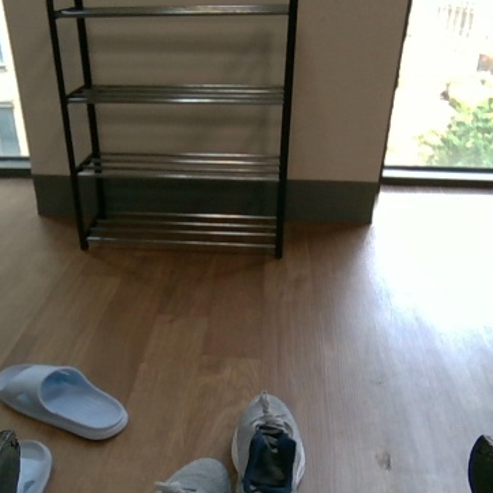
Which side of the pale blue slipper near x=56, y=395, right or left from the camera's view, can a gripper come in from sideways with no risk of bumping the sneaker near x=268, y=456? left
If your gaze crosses the photo side to side and lands on the sneaker later than the pale blue slipper, which edge is it heading toward, left or right? right
